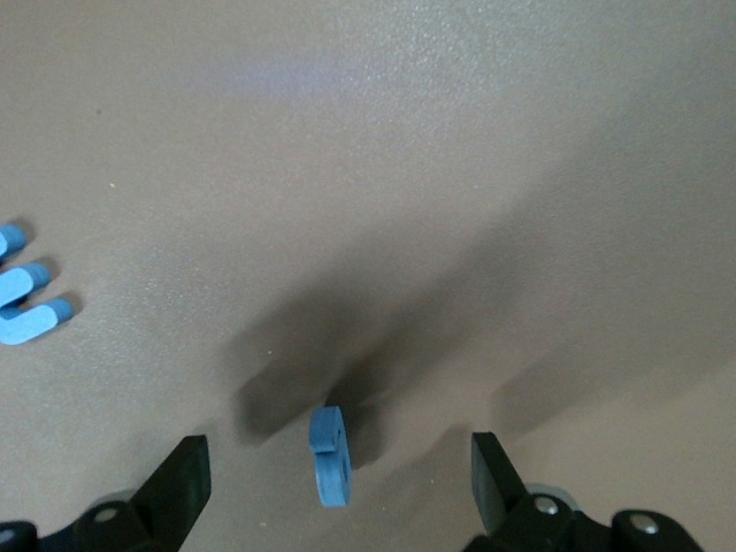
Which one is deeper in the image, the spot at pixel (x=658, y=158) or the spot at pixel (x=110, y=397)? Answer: the spot at pixel (x=110, y=397)
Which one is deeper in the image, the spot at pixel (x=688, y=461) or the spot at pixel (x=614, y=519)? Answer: the spot at pixel (x=688, y=461)
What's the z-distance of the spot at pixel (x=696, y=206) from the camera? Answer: 5.5 in
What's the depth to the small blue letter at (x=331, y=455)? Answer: 5.5 in
